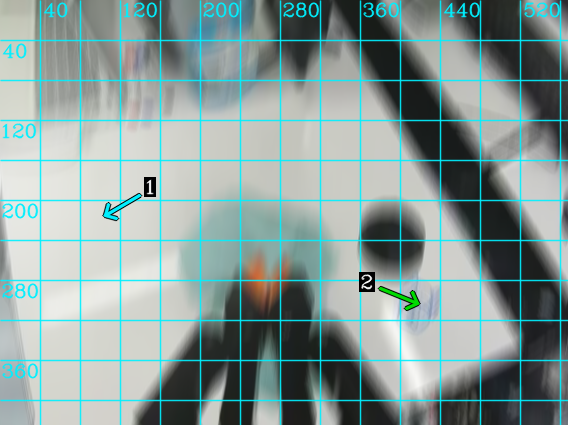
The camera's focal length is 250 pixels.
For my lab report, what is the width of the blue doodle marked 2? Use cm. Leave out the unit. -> 4.2
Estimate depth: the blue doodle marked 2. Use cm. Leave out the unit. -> 32.1
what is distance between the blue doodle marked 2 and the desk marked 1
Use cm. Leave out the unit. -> 44.0
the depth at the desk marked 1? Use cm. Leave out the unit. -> 35.1
